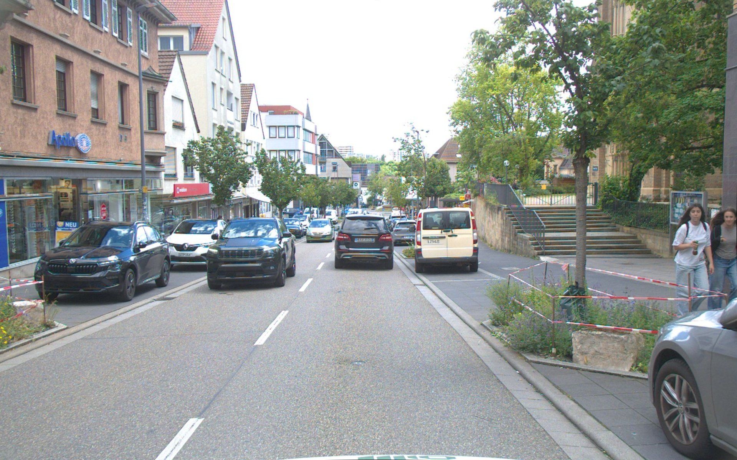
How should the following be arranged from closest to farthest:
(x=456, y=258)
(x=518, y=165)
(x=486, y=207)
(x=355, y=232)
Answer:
(x=456, y=258), (x=355, y=232), (x=486, y=207), (x=518, y=165)

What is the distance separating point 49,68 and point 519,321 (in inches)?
641

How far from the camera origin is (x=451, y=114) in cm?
5150

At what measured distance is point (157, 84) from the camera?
2702cm

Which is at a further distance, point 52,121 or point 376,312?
point 52,121

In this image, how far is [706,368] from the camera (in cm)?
381

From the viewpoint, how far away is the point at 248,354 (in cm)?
733

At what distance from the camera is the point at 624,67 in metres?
7.30

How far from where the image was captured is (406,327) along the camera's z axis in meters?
9.18

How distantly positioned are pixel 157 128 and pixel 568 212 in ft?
60.0

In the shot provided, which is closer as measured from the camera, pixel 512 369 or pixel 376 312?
pixel 512 369

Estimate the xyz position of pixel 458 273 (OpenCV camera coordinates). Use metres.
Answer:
(2.39, 1.29, 17.53)

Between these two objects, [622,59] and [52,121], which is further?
[52,121]

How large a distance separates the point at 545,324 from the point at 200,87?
128ft

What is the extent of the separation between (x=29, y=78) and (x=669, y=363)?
59.7 ft

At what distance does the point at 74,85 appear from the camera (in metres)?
19.9

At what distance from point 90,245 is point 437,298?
800cm

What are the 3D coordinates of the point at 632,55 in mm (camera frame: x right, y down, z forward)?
(3227, -2051, 7773)

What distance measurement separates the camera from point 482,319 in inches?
391

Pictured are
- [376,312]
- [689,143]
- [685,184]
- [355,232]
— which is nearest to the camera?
[376,312]

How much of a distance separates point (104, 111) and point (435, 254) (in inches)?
520

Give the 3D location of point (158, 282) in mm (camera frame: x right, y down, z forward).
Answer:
(-5248, 1307, 15034)

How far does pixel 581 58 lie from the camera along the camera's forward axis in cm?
805
